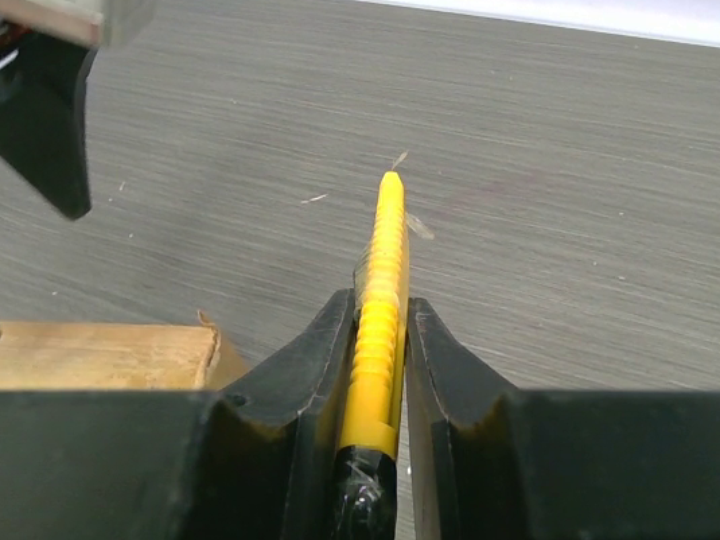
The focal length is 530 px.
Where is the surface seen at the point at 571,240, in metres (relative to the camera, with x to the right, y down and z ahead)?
(0.166, -0.023, 0.403)

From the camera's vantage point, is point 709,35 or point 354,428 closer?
point 354,428

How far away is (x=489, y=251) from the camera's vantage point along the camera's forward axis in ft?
1.33

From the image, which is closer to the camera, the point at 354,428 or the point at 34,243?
the point at 354,428

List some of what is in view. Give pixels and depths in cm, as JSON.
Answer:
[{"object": "cutter", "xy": [385, 249], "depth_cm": 14.1}]

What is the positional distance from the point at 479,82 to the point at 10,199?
47.2 centimetres

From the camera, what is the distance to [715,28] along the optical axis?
533mm

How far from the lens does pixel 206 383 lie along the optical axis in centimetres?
26.8

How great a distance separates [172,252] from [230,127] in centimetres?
16.0

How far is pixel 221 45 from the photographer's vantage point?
24.96 inches

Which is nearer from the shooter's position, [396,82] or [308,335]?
[308,335]

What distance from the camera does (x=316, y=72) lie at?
57.7 centimetres

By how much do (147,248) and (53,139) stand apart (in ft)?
0.61

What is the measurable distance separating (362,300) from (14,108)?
234 millimetres

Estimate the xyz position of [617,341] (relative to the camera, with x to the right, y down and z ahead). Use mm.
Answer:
(175, 49, 350)

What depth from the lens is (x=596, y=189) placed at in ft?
1.41

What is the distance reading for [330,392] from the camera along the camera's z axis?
82mm

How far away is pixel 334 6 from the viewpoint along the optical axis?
0.66 metres
